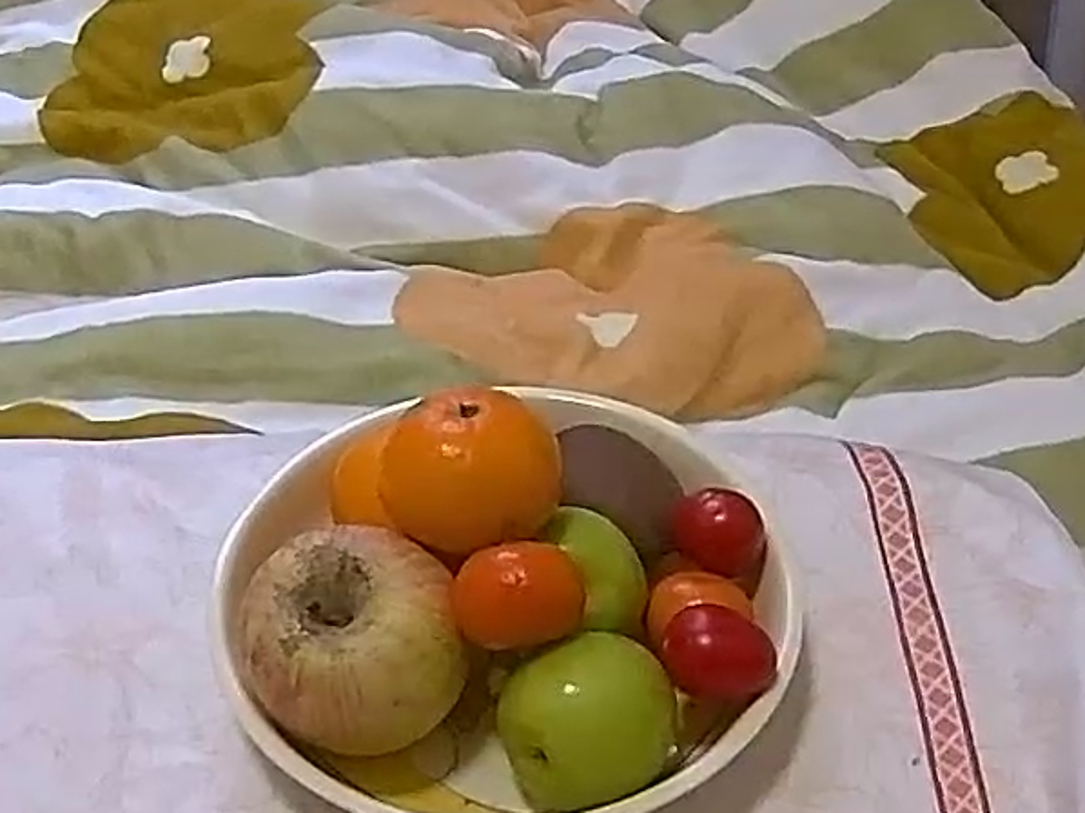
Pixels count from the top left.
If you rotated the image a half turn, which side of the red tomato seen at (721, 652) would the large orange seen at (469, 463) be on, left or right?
Right.

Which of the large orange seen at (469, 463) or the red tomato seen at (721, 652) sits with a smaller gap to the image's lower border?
The red tomato.

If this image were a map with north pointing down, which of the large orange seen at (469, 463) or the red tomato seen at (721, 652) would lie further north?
The red tomato.

